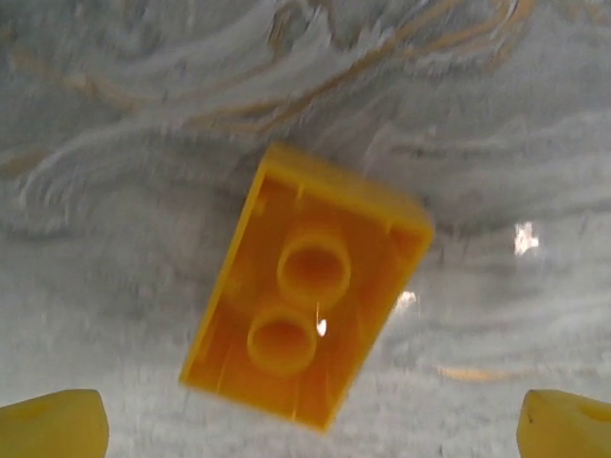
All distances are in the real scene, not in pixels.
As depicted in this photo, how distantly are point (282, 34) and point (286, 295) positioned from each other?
0.05 meters

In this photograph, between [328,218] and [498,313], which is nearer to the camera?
[328,218]

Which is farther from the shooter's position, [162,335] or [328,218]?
[162,335]

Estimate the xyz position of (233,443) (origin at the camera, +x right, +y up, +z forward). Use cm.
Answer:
(-1.9, -5.7, 13.0)

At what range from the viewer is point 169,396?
125mm

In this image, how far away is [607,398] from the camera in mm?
121

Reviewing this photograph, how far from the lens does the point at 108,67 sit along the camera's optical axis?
0.10 meters

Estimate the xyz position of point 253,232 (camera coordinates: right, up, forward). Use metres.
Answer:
(-0.009, -0.001, 0.090)

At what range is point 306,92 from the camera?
0.10m

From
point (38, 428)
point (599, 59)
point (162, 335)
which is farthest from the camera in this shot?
point (162, 335)

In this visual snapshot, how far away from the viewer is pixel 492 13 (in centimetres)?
9.3

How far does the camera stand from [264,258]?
9.2cm

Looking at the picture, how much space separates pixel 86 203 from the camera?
0.355 feet

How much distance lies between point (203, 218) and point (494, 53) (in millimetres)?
68

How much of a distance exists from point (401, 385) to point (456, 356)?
0.01 metres

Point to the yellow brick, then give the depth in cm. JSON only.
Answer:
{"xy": [304, 302], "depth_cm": 9.1}

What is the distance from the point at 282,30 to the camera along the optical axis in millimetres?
95
